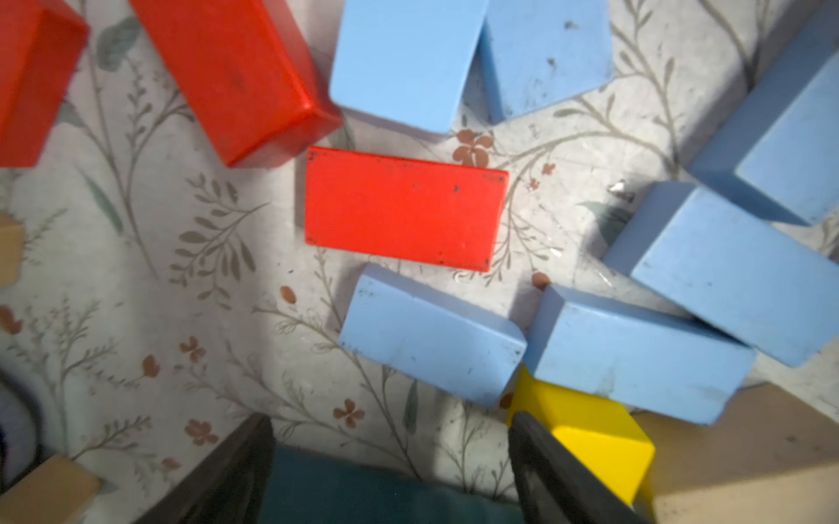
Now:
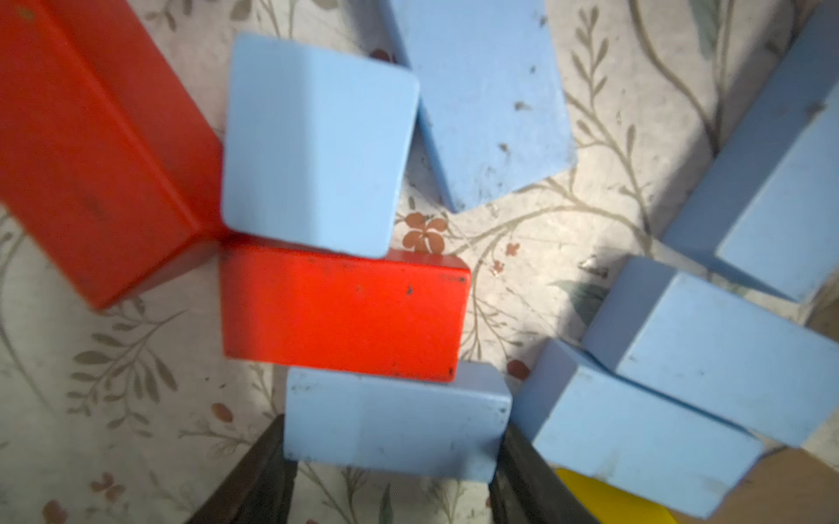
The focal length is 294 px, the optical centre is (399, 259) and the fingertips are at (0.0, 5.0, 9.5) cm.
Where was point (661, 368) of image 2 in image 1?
[671, 275]
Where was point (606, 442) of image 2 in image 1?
[603, 362]
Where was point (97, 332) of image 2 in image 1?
[199, 216]
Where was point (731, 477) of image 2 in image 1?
[730, 385]
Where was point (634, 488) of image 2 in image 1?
[634, 402]
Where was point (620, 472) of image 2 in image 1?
[619, 388]
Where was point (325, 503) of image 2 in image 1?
[363, 385]
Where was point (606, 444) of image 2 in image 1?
[604, 363]
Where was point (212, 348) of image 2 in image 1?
[285, 238]
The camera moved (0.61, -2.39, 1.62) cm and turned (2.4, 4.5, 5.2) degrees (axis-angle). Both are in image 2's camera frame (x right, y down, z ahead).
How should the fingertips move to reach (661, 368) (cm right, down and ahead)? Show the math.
Same point in image 1: (671, 275)
Lens distortion: small
Corrected for the turn = (671, 275) rotated by (-2.4, -4.5, -5.2) degrees = (632, 264)
Parallax in y = 264 - 368 = -104 px
Pixels from centre = 264 - 259 = 5 px
Depth = (focal length * move down - pixels from centre * move ahead) / parallax = (294 * (-2.39) - 5 * 1.62) / (-104) = (-702.66 - 8.1) / (-104) = -710.76 / (-104) = 6.8 cm
Right of the camera = (x - centre x) * depth / focal length = (661 - 399) * 6.8 / 294 = 6.1 cm
Down from the camera = (y - centre y) * depth / focal length = (368 - 259) * 6.8 / 294 = 2.5 cm
From the fingertips = (right, down, depth) - fingertips = (6.1, 2.5, 6.8) - (0.0, 5.0, 9.5) = (6.1, -2.5, -2.7) cm
Between the fingers? no
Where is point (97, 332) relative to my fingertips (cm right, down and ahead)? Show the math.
Same point in image 1: (199, 216)
Lens distortion: small, but non-square pixels can throw off triangulation
Depth ≈ 8.7 cm
Right of the camera ≈ -8.9 cm
Down from the camera ≈ 2.0 cm
From the fingertips = (right, down, depth) - fingertips = (-8.9, 2.0, 8.7) - (0.0, 5.0, 9.5) = (-8.9, -3.0, -0.8) cm
Between the fingers? no
